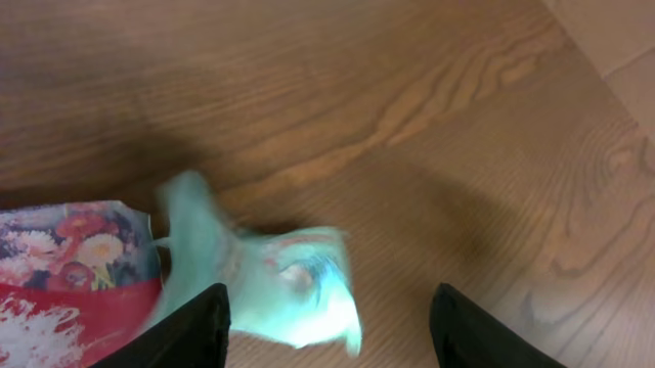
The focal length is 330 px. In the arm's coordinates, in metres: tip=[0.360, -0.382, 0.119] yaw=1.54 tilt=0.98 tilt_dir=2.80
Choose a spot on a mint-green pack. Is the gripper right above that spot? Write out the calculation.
Mint-green pack: at (280, 271)
Spot straight below the gripper: (243, 322)
Error right in the image ≈ 0.019 m
Error up in the image ≈ 0.030 m
Image right, in the arm's axes = (cos(yaw), sin(yaw)) = (cos(1.54), sin(1.54)) = (0.031, 1.000)
Image up, in the arm's axes = (-sin(yaw), cos(yaw)) = (-1.000, 0.031)
Move = error right × image right + error up × image up = 0.019 × (0.031, 1.000) + 0.030 × (-1.000, 0.031) = (-0.029, 0.020) m
New position = tip + move = (0.360, -0.382) + (-0.029, 0.020) = (0.331, -0.362) m
Distance to move = √((-0.029)² + 0.020²) = 0.035 m
Lined up (within 0.02 m)? 0.035 ≥ 0.02, so no
